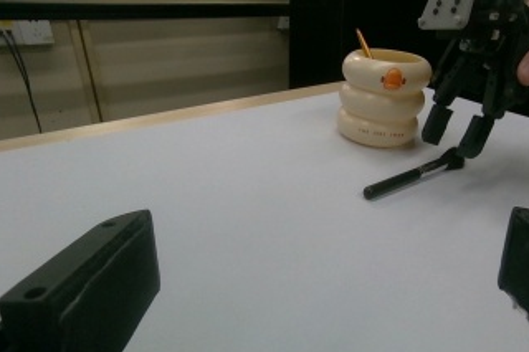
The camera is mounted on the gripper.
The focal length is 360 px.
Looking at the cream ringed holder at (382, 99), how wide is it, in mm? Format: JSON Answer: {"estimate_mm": 97}
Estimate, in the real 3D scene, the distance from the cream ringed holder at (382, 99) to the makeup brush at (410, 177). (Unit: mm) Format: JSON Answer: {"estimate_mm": 100}
